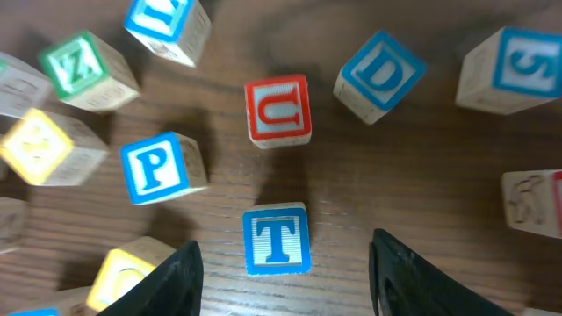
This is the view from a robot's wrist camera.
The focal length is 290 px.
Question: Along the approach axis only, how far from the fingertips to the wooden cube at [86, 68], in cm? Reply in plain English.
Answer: The forward distance from the fingertips along the gripper's pointing direction to the wooden cube at [86, 68] is 8.0 cm.

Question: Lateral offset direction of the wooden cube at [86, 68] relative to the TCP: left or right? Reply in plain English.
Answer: Relative to my fingers, the wooden cube at [86, 68] is on my left.

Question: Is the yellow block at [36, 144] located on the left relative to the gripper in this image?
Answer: yes

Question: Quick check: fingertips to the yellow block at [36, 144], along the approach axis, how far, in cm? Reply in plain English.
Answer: Measured along the approach axis, the fingertips are short of the yellow block at [36, 144] by 6.1 cm.

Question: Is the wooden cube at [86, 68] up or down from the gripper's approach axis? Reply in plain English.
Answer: For pointing at the wooden cube at [86, 68], the required vertical shift in the gripper frame is up.

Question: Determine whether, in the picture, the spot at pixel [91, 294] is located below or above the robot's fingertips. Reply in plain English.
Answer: The spot at pixel [91, 294] appears below the robot's fingertips in the picture.

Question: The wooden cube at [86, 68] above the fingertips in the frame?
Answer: Yes.

